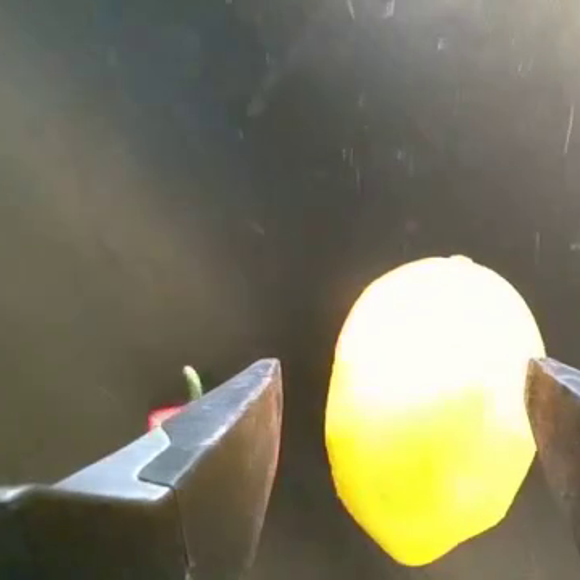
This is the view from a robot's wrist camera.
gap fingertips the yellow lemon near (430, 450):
2 centimeters
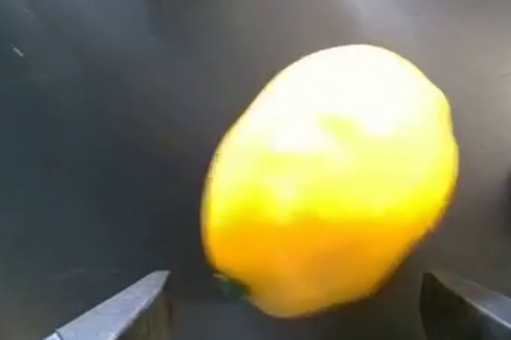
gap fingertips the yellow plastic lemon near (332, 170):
3 centimeters
